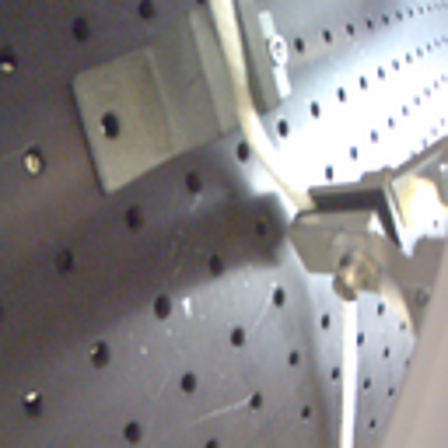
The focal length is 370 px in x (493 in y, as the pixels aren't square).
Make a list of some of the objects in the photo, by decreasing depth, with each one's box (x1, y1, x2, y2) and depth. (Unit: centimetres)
1. metal bracket: [74, 4, 287, 192]; 11.7 cm
2. brass screw: [24, 147, 46, 178]; 10.5 cm

